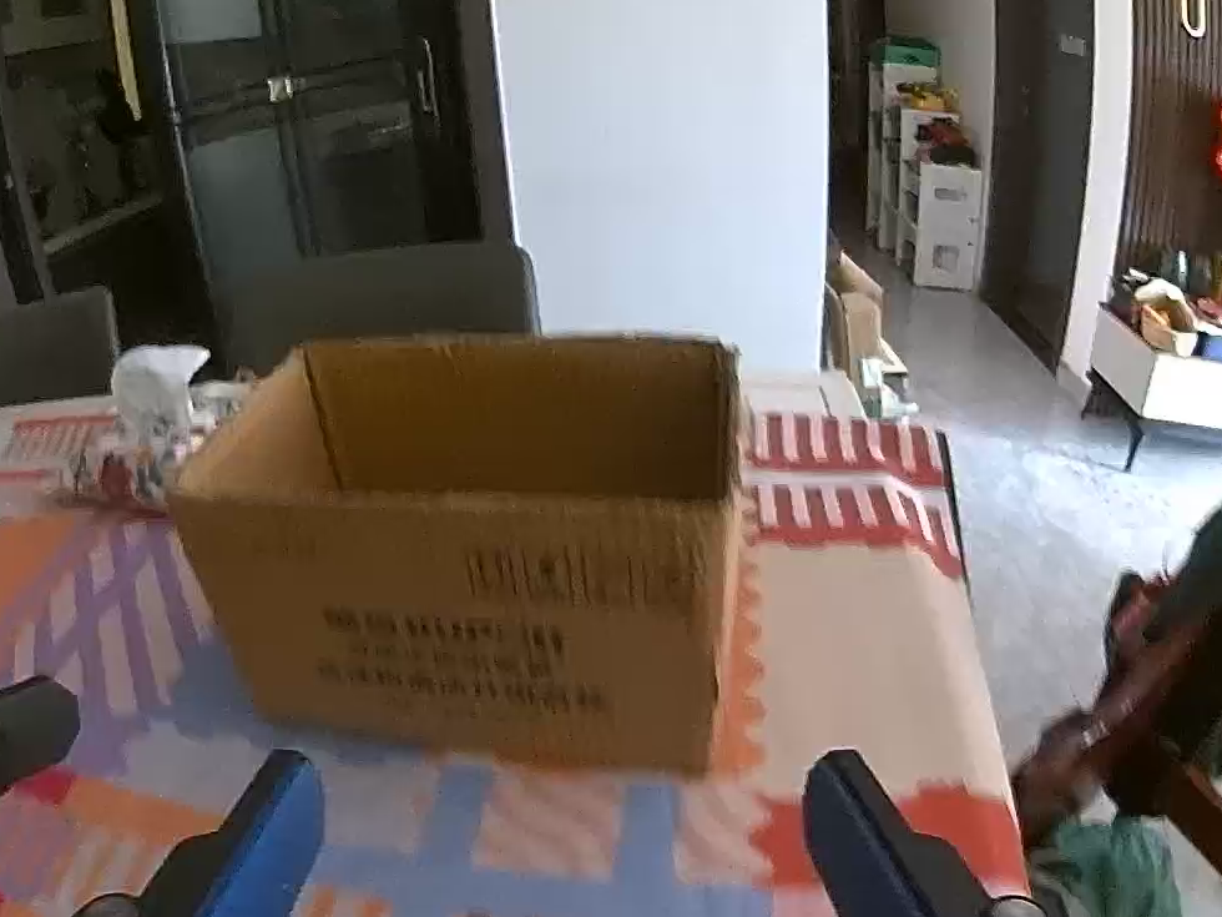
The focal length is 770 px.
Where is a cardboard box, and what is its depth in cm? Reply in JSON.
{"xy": [479, 545], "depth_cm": 27.2}
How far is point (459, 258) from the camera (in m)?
0.772
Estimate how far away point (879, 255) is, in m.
3.626
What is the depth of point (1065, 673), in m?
1.298
